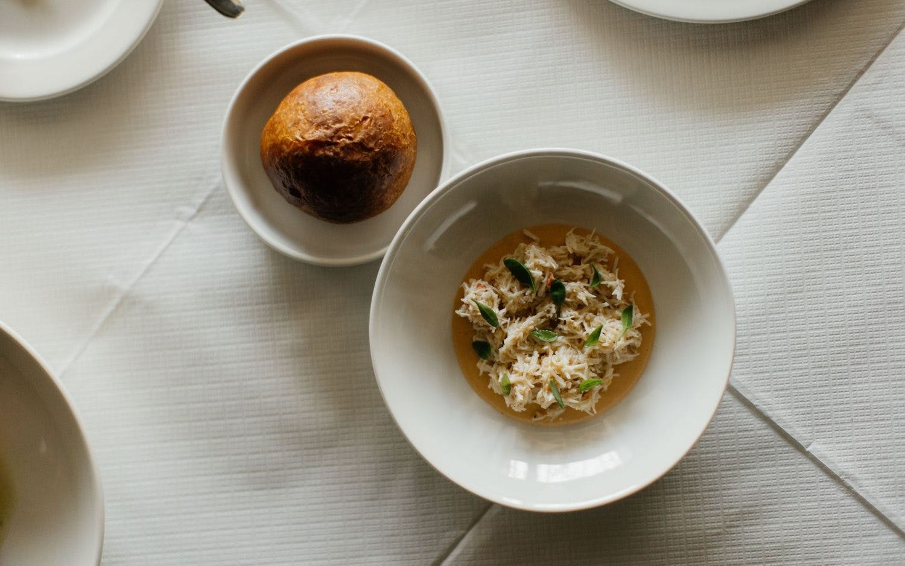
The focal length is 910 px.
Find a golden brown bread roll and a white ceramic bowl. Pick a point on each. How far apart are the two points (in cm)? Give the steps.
Golden brown bread roll: at (340, 146), depth ~ 52.1 cm
White ceramic bowl: at (600, 437), depth ~ 54.8 cm
Difference in the image plane ~ 22.9 cm
Depth difference = 54.8 - 52.1 = 2.7 cm
Straight-line distance = sqrt(difference in the image plane**2 + depth difference**2) = sqrt(22.9**2 + 2.7**2) = 23.1 cm
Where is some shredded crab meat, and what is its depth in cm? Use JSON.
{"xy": [568, 326], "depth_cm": 54.0}
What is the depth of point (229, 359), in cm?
59.0
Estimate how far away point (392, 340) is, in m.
0.539
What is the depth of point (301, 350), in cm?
58.9
